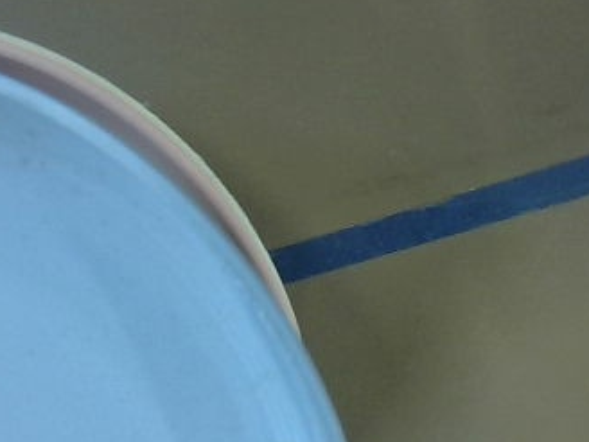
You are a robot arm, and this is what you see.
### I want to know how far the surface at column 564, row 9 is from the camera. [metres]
0.209 m

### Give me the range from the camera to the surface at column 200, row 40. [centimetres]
21.7 cm

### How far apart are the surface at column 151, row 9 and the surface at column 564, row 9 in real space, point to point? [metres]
0.103 m

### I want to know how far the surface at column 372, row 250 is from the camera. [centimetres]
22.1 cm

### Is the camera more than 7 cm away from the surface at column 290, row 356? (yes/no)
yes

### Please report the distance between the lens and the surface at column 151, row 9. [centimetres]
21.7 cm

